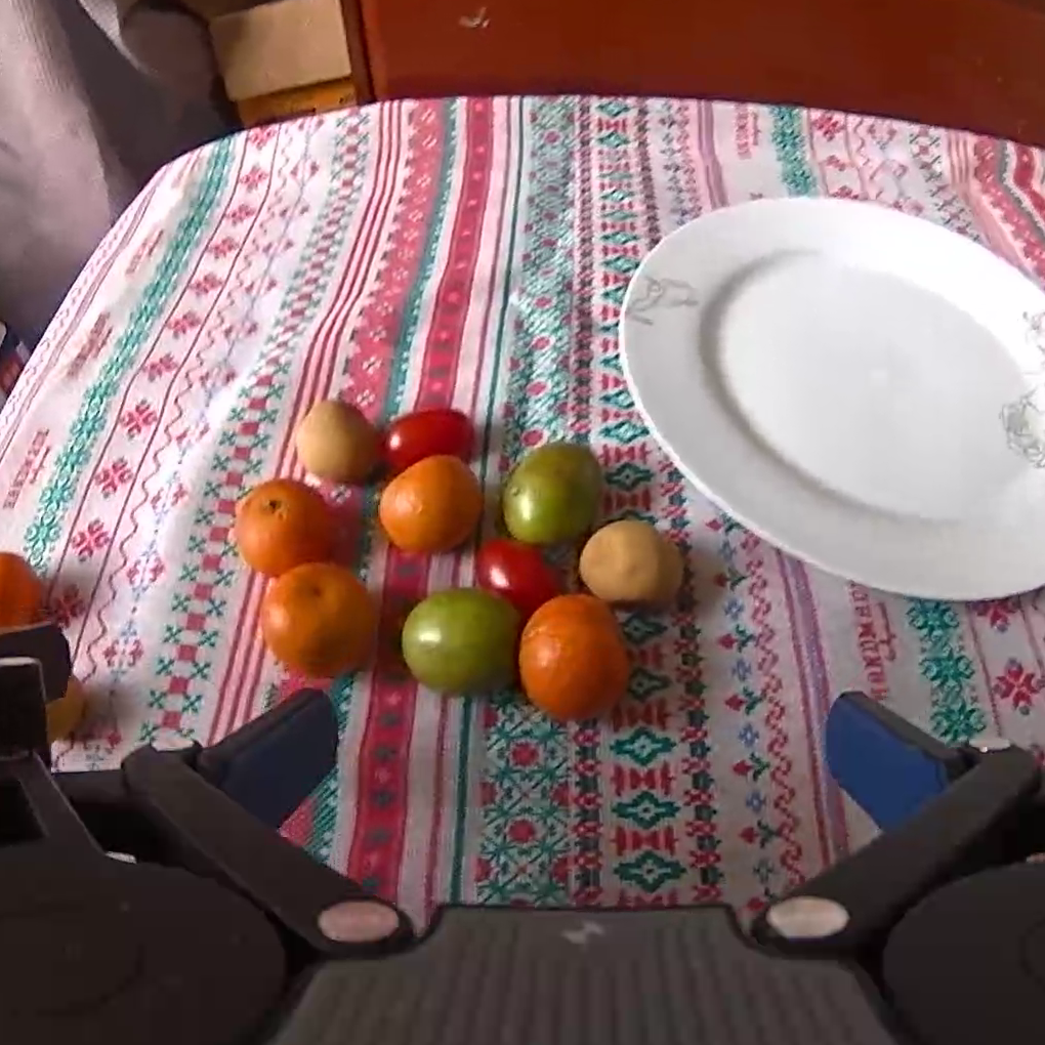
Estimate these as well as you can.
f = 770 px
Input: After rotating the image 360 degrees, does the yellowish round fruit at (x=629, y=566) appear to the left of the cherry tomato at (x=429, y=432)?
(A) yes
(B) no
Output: (B)
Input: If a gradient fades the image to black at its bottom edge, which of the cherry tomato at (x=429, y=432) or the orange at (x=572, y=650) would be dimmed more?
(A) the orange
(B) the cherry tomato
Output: (A)
